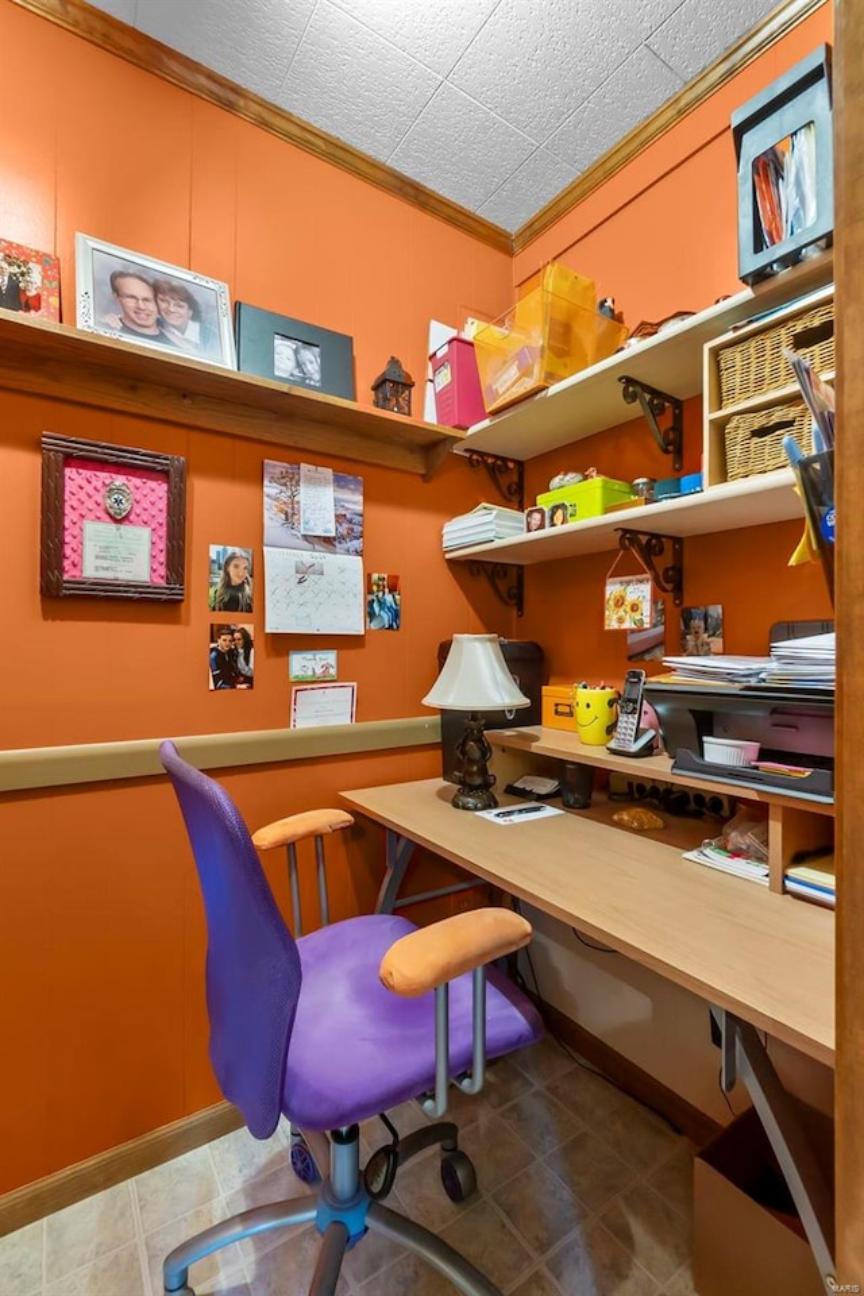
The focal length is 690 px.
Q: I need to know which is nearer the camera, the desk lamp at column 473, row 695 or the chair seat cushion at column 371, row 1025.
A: the chair seat cushion
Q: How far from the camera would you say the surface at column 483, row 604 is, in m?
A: about 2.17 metres
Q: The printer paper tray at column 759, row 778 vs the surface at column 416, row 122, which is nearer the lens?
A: the printer paper tray at column 759, row 778
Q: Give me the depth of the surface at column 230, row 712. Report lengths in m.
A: about 1.67 metres
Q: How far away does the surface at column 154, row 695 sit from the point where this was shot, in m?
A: about 1.58 metres
